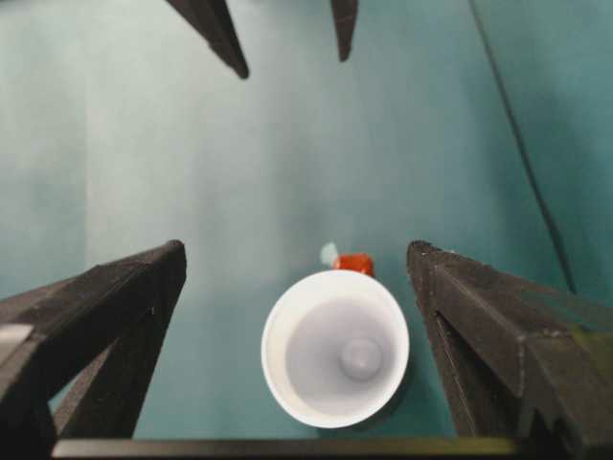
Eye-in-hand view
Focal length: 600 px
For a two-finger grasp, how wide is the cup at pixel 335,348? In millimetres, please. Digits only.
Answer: 79
